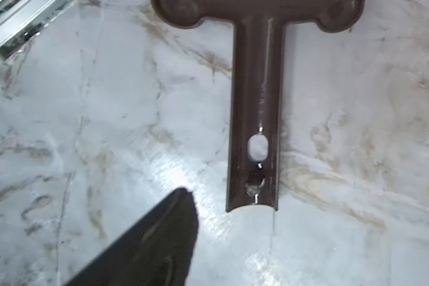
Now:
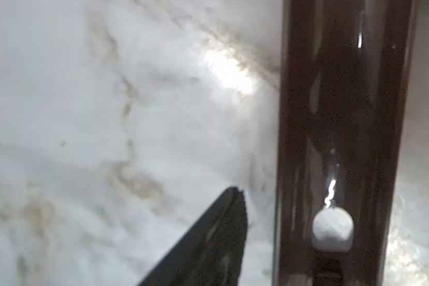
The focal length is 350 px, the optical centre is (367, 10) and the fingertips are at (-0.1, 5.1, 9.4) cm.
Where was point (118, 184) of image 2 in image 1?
[150, 136]
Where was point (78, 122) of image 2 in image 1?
[132, 105]
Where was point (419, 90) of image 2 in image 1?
[294, 73]
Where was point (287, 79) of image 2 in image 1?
[234, 73]
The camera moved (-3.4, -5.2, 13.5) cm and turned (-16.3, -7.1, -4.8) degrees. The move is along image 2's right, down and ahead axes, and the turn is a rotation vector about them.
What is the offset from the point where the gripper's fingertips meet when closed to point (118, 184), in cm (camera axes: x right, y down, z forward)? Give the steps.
In image 1: (150, 136)
Lens distortion: small
Corrected for the turn = (150, 136) rotated by (16.3, 7.1, 4.8) degrees = (210, 12)
Parallax in y = 12 - 184 = -172 px
Pixels from centre = 12 - 10 = 2 px
Depth = (focal length * move down - pixels from centre * move ahead) / parallax = (350 * (-5.2) - 2 * 13.5) / (-172) = (-1820 - 27) / (-172) = -1847 / (-172) = 10.7 cm
Right of the camera ~ -7.6 cm
Down from the camera ~ 5.0 cm
From the fingertips = (right, down, depth) - fingertips = (-7.6, 5.0, 10.7) - (-0.1, 5.1, 9.4) = (-7.5, -0.1, 1.3) cm
Is that point where the fingertips would close? no
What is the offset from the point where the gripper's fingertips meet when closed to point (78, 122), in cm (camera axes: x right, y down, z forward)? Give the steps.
In image 1: (132, 105)
Lens distortion: small
Corrected for the turn = (132, 105) rotated by (16.3, 7.1, 4.8) degrees = (193, -16)
Parallax in y = -16 - 122 = -138 px
Pixels from centre = -16 - 10 = -26 px
Depth = (focal length * move down - pixels from centre * move ahead) / parallax = (350 * (-5.2) - (-26) * 13.5) / (-138) = (-1820 - (-351)) / (-138) = -1469 / (-138) = 10.6 cm
Right of the camera ~ -8.8 cm
Down from the camera ~ 3.2 cm
From the fingertips = (right, down, depth) - fingertips = (-8.8, 3.2, 10.6) - (-0.1, 5.1, 9.4) = (-8.7, -1.9, 1.2) cm
Is that point where the fingertips would close? no
